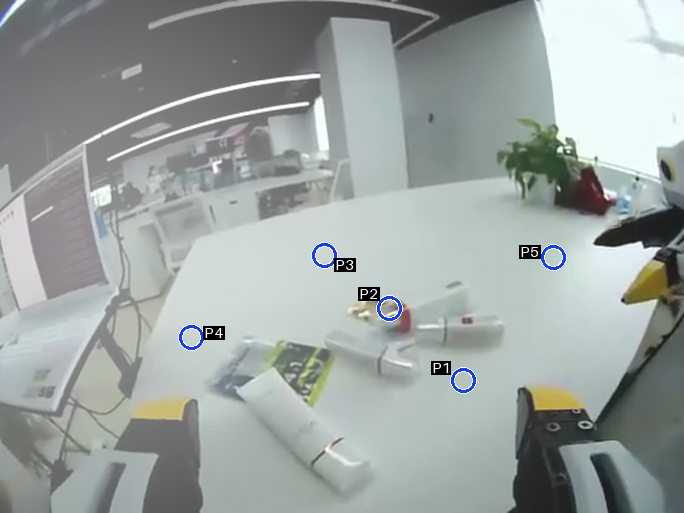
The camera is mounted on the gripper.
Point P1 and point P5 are 0.44 m apart.
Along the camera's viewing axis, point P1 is 0.28 m out.
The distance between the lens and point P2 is 0.38 m.
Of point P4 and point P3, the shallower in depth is point P4.
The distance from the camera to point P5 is 0.50 m.
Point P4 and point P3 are 0.37 m apart.
